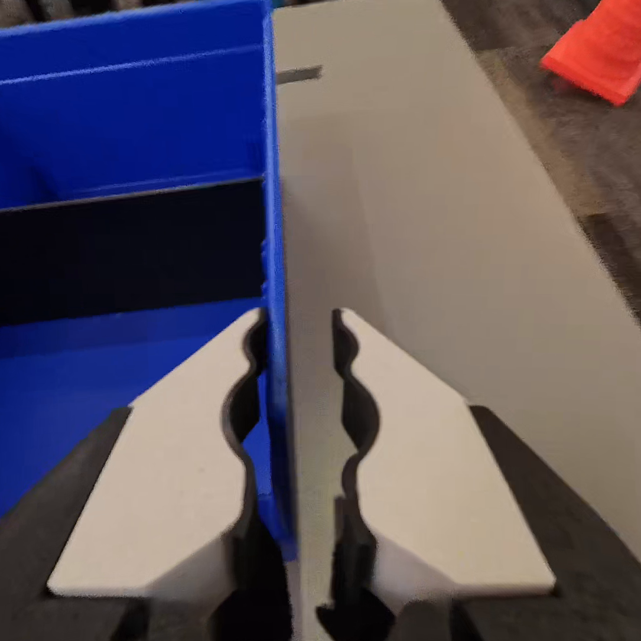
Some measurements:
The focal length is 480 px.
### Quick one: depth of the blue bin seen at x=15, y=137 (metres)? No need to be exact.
Depth: 0.33 metres.

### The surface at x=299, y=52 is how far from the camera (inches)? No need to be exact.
19 inches or so.

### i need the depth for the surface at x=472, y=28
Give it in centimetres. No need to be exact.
Roughly 209 centimetres from the viewpoint.

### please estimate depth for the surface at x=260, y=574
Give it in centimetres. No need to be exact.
Estimated at 18 centimetres.

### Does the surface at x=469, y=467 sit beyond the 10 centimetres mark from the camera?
nope

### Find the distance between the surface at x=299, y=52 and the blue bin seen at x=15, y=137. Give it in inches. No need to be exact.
Close to 11 inches.

